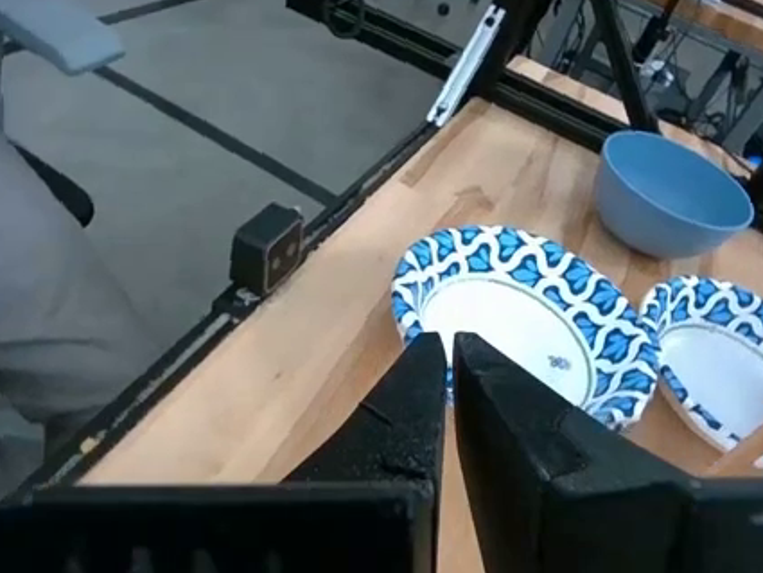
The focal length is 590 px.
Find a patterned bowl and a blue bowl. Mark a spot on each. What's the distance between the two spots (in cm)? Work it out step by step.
Patterned bowl: pixel (491, 282), depth: about 45.4 cm
Blue bowl: pixel (699, 202), depth: about 58.6 cm
Gap across the image: about 24.4 cm
Depth gap = 58.6 - 45.4 = 13.2 cm
Distance = sqrt(gap across the image^2 + depth gap^2) = sqrt(24.4^2 + 13.2^2) = 27.7 cm
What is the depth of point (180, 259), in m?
1.590
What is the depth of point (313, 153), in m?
2.097
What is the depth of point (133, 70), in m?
2.208
